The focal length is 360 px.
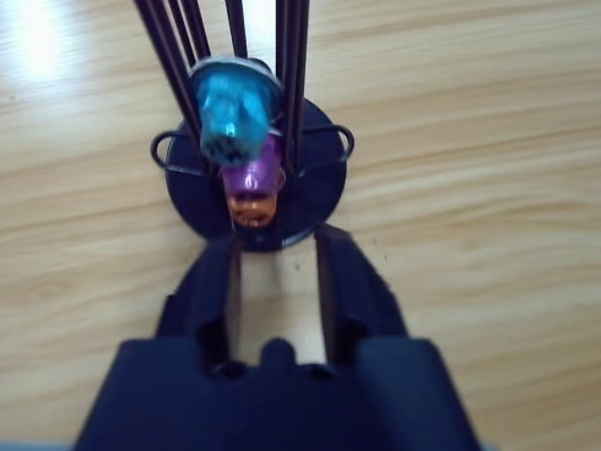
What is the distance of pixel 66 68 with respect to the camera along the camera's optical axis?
0.245 metres

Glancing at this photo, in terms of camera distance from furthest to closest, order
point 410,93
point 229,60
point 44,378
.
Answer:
1. point 410,93
2. point 44,378
3. point 229,60

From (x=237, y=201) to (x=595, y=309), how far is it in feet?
0.698

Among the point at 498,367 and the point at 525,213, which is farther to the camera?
the point at 525,213

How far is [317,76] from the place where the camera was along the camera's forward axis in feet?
0.832

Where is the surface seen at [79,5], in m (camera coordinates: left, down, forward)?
(0.159, -0.158, 0.261)

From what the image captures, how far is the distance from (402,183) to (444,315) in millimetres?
83

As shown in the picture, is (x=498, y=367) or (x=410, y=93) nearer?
(x=498, y=367)

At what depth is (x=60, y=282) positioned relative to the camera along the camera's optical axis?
0.202 meters

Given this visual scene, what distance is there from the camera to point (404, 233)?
22.3 cm

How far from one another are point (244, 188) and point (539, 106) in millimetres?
215

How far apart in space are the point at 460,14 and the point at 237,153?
0.758 feet

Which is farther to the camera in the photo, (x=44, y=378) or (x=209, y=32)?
(x=209, y=32)

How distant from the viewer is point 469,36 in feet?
0.882

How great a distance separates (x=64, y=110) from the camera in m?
0.236

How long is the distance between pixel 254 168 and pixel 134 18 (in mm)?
188

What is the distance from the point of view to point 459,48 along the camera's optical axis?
0.871 ft

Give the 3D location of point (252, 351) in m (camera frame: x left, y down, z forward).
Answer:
(0.027, 0.070, 0.197)

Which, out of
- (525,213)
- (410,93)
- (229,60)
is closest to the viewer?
(229,60)

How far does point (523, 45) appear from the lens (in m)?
0.269

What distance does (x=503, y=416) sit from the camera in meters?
0.194

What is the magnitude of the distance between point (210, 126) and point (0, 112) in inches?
8.04

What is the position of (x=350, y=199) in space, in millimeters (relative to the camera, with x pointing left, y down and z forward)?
(-30, -16, 228)
